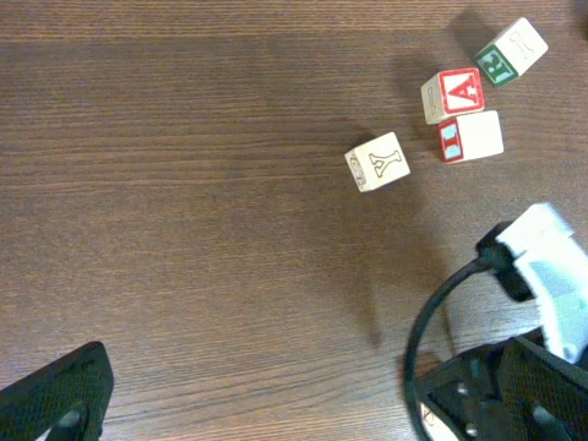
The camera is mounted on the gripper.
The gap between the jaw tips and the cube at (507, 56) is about 27.4 cm.
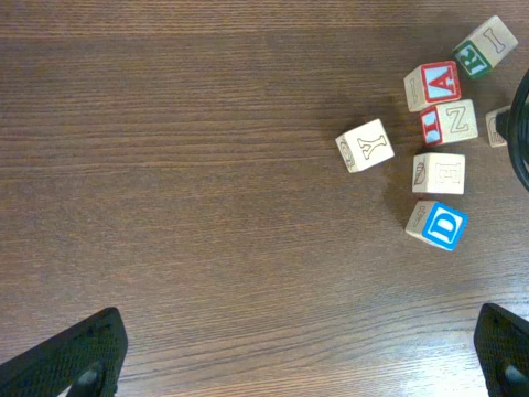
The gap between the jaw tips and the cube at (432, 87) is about 23.5 cm.
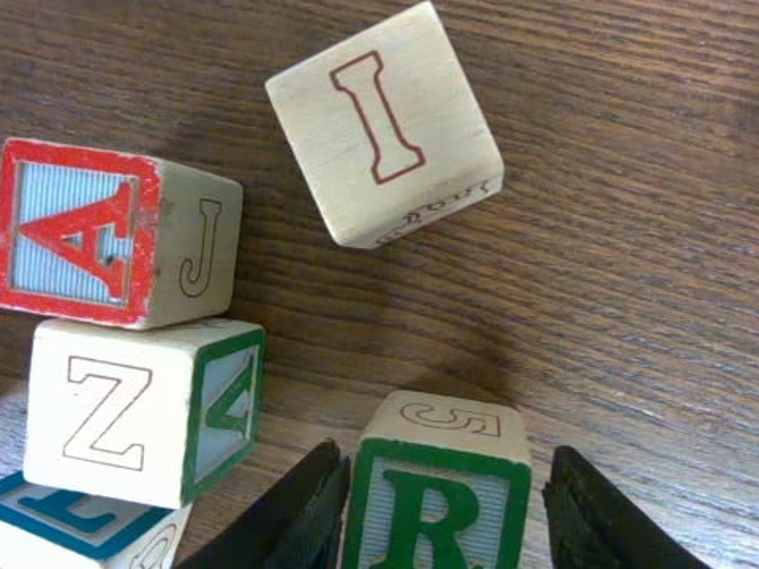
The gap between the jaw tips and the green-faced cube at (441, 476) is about 1.1 cm.
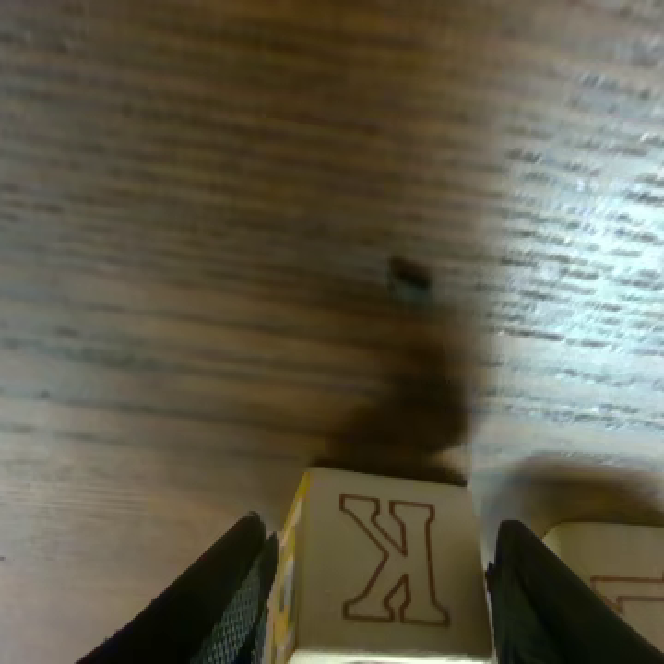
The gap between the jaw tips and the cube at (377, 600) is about 0.9 cm.
